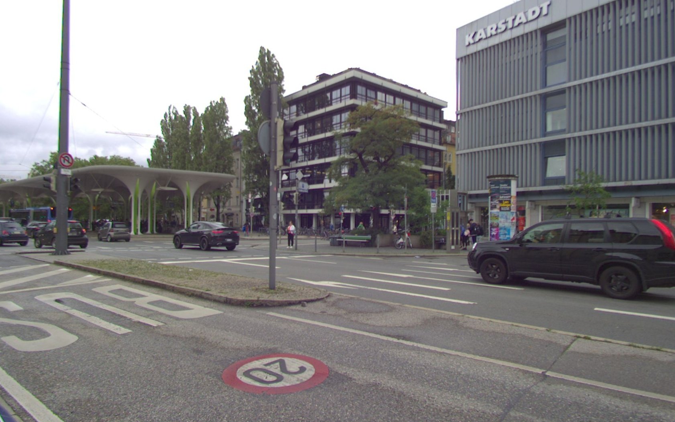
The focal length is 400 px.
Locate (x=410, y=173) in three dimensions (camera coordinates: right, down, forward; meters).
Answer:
(5.37, -2.67, 30.10)

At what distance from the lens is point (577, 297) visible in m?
8.54

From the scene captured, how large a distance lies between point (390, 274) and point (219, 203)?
67.0 m

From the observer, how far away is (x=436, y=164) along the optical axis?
69670 mm

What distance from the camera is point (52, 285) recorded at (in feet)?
28.2

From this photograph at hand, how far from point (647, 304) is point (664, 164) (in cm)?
2629

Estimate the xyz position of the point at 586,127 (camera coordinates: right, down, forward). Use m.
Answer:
(19.38, -6.35, 32.58)

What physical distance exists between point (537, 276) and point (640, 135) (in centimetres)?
2708

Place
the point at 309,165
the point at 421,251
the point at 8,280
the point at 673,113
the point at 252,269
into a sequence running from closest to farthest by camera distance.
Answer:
the point at 8,280 → the point at 252,269 → the point at 421,251 → the point at 673,113 → the point at 309,165

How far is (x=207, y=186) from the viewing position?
54.3 meters

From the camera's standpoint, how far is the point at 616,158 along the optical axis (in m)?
31.0

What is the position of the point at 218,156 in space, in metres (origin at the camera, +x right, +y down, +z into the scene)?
(-22.14, -9.93, 73.72)

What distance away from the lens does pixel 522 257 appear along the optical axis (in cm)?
1015

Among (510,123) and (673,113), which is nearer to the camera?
(673,113)

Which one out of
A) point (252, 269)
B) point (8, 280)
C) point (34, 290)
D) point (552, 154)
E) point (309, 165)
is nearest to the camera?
point (34, 290)

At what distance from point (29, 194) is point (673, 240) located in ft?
258

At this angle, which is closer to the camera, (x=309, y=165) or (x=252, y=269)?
(x=252, y=269)

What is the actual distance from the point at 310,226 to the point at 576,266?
196 ft

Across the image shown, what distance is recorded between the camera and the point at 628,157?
30.4 metres

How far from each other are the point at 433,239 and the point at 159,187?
3186cm

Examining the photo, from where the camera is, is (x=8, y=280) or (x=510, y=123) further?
(x=510, y=123)

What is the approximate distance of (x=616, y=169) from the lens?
31.0 m

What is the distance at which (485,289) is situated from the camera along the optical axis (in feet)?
31.2
